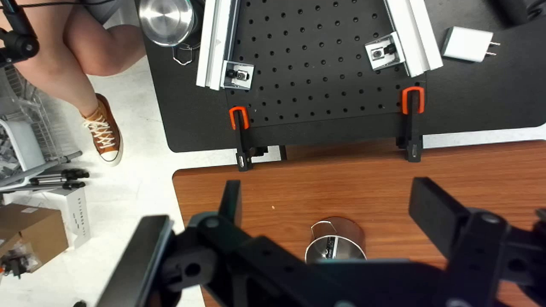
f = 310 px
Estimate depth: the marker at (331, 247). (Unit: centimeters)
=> 47.4 cm.
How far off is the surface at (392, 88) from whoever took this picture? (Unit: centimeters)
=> 46.5 cm.
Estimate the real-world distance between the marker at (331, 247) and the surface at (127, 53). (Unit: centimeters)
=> 76.3 cm.
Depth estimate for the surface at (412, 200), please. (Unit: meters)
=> 0.160 m.
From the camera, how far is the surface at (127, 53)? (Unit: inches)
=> 34.4 in.
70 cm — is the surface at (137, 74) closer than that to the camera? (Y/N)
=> N.
